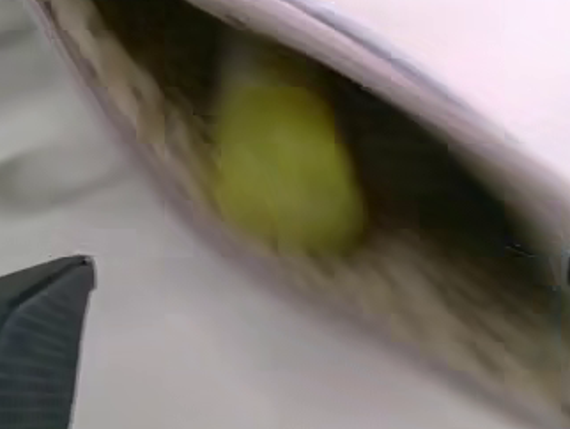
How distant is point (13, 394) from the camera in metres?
0.069

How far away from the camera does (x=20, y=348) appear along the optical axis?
7.2 cm

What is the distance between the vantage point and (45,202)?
18.0 centimetres

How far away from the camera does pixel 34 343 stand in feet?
0.252
